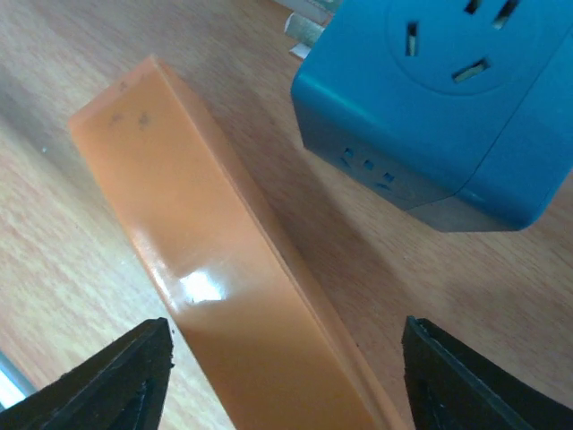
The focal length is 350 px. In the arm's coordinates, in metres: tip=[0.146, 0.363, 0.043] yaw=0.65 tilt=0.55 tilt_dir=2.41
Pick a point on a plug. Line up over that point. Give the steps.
Plug: pixel (439, 100)
Where the gripper would land: (286, 337)
Offset right in the image ≈ 0.034 m
Offset up in the image ≈ 0.055 m
Image right, in the arm's axes = (cos(yaw), sin(yaw)) = (cos(0.65), sin(0.65)) = (0.796, 0.605)
Image up, in the arm's axes = (-sin(yaw), cos(yaw)) = (-0.605, 0.796)
Move = offset right · image right + offset up · image up = 0.034 · (0.796, 0.605) + 0.055 · (-0.605, 0.796) = (-0.006, 0.064) m
New position = tip + move = (0.146, 0.363) + (-0.006, 0.064) = (0.140, 0.427) m
Length of the move = √((-0.006)² + 0.064²) = 0.064 m
Lined up before moving (within 0.02 m)? 0.064 ≥ 0.02, so no
